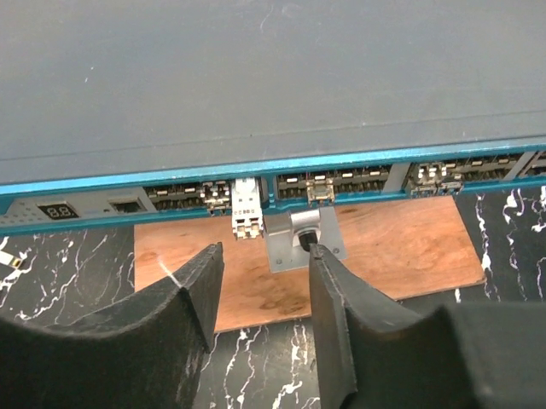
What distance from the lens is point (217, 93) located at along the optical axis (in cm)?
20.1

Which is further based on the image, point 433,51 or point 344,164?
point 433,51

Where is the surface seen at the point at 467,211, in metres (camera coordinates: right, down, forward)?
(0.275, 0.010, 0.513)

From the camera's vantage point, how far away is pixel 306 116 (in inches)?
7.45

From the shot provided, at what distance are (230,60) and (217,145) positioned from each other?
2.53 inches

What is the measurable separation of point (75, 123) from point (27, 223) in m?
0.059

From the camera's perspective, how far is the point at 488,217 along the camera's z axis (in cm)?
50.9

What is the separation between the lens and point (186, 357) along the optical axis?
8.9 cm

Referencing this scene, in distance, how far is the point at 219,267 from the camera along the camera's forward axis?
0.451 ft

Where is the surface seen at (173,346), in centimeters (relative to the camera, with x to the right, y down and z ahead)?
(-2.1, 3.0, 7.9)

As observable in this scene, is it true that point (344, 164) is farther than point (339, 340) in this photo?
Yes

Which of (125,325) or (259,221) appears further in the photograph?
(259,221)

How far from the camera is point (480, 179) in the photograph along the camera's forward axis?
202 millimetres

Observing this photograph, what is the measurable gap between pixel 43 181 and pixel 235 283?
31.5 centimetres

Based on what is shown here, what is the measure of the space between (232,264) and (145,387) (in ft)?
1.360

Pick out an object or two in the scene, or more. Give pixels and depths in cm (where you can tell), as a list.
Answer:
- small silver plug [246,213]: 17.2 cm
- small grey metal bracket [305,243]

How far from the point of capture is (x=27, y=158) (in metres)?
0.183

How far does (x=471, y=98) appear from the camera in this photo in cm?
19.1
